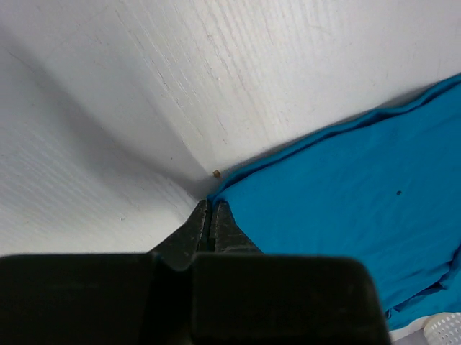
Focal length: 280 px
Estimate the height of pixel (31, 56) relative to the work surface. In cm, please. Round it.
0cm

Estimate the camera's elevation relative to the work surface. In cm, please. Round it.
11cm

